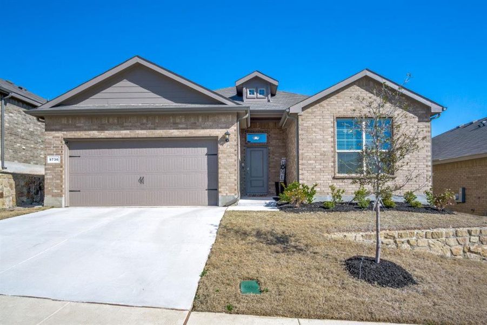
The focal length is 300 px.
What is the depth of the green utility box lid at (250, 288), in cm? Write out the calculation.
Edge pixels: (239, 287), (260, 287)
Real size ~ 30.5 cm
Size in the image = 260 - 239 = 21 px
Distance = focal length * real size / size in the image = 300 * 30.5 / 21 = 435.7 cm
